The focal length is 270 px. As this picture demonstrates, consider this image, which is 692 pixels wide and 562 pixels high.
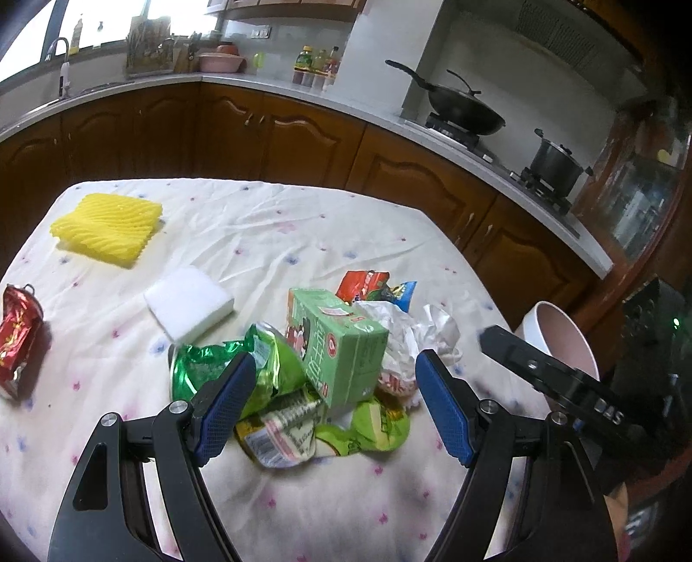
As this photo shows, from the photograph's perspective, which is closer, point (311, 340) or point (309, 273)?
point (311, 340)

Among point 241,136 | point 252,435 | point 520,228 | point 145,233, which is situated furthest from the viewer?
point 241,136

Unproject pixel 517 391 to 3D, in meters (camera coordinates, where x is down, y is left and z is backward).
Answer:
(0.122, -0.212, -0.236)

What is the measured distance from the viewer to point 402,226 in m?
0.400

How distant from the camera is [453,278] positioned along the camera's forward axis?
34.5 cm

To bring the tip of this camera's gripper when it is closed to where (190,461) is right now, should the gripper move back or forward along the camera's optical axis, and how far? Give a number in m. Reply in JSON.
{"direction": "back", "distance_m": 0.079}

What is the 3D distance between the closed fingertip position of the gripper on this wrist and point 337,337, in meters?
0.009

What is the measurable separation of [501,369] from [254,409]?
0.884ft

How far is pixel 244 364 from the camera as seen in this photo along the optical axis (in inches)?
3.97

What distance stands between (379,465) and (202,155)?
4.588 ft

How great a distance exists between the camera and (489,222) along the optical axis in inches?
27.43

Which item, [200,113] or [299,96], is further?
[200,113]

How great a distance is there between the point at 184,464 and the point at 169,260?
233mm

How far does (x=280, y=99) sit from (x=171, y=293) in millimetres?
930

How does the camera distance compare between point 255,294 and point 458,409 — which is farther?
point 255,294

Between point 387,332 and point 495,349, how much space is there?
6.7 cm

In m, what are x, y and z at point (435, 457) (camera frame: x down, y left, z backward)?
(0.136, -0.081, -0.168)

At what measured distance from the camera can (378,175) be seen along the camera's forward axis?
0.801 m

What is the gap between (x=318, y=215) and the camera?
363 mm

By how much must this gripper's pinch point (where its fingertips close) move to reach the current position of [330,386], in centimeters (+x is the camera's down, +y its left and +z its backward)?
(2.1, 0.1, -1.0)

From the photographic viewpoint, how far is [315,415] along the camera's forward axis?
0.152 meters

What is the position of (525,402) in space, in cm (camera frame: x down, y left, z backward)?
(13.4, -22.1, -22.6)

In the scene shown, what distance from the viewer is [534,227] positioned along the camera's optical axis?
621 mm

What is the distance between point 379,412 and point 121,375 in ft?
0.612

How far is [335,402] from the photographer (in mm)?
143

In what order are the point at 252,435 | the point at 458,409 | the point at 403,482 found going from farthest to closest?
the point at 403,482
the point at 252,435
the point at 458,409

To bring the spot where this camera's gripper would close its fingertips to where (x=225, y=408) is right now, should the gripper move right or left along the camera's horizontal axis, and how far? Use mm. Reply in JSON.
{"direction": "left", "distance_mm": 37}
